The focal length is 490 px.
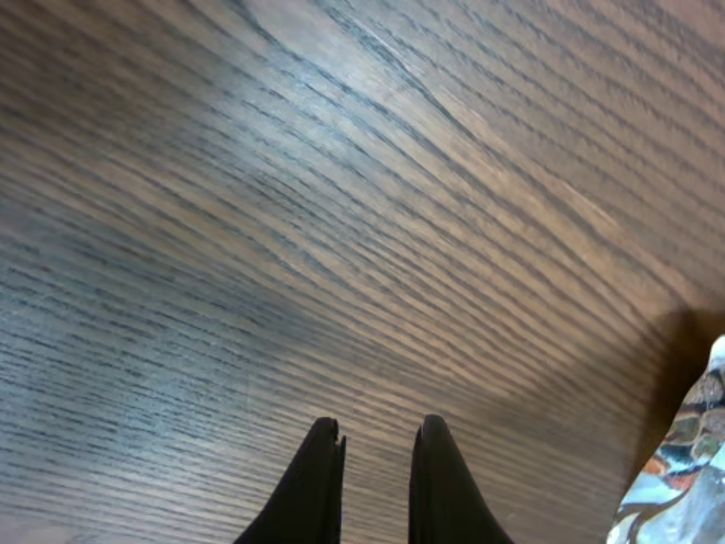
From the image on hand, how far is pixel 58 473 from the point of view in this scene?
0.444ft

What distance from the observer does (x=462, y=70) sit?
130 mm

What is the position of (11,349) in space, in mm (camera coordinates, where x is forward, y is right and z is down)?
(120, -87, 19)

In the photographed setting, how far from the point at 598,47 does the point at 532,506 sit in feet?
0.58

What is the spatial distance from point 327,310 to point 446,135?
0.196 feet

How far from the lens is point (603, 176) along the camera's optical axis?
0.16 metres

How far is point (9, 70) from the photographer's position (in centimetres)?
10.0

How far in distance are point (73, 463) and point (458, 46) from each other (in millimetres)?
155

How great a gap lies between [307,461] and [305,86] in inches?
3.40

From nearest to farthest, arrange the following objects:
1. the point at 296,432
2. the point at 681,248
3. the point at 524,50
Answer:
the point at 524,50
the point at 296,432
the point at 681,248

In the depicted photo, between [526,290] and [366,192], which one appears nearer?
[366,192]

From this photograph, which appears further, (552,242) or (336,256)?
(552,242)

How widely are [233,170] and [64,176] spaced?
38 millimetres

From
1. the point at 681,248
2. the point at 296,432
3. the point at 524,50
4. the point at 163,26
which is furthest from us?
the point at 681,248

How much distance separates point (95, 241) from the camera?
0.12 meters

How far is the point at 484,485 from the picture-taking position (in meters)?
0.19

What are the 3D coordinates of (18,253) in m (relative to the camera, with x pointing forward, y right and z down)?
(0.113, -0.080, -0.004)

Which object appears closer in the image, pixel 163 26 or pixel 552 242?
pixel 163 26

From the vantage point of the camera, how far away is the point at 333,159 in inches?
5.03

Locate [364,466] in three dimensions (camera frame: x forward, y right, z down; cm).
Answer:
(17.0, 0.1, 6.7)

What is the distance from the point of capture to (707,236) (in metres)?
0.18

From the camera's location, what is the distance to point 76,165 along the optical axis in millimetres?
110

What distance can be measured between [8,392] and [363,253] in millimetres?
99
